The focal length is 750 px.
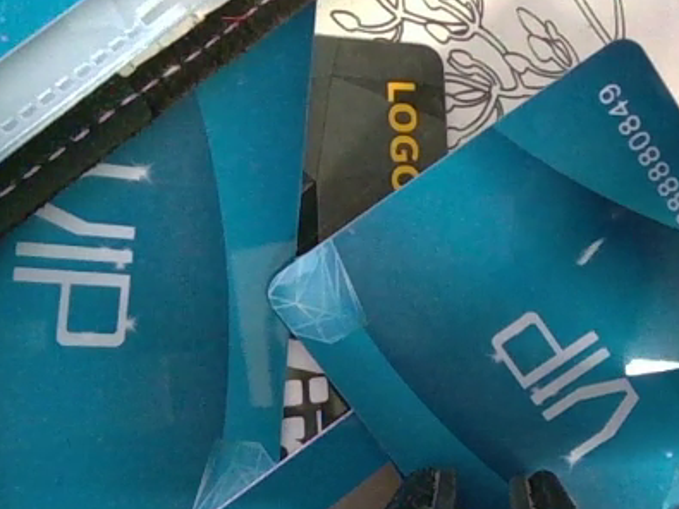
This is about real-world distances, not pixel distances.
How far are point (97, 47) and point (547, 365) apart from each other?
0.209 ft

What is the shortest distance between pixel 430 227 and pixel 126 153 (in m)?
0.037

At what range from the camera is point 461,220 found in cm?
9.2

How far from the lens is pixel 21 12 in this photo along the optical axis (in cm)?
7.9

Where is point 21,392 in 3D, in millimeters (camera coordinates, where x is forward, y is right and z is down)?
(88, -34, 15)

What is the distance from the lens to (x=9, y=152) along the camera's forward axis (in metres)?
0.079

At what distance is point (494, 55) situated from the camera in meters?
0.107

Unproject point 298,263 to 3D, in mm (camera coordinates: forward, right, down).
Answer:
(94, -5, 1)

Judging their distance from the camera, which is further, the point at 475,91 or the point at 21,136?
the point at 475,91

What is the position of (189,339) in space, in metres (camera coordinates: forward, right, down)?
(0.092, -0.017, 0.010)

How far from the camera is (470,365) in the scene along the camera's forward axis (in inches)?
3.73

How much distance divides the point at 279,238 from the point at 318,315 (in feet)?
0.036

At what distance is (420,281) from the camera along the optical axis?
9.4 cm

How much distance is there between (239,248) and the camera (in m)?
0.094

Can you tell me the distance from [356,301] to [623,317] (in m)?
0.034

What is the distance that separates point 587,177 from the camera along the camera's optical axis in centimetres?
8.9

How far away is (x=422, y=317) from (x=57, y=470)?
44mm

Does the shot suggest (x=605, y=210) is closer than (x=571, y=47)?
Yes

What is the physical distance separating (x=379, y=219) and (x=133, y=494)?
1.67 inches

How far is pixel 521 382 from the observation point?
95 mm
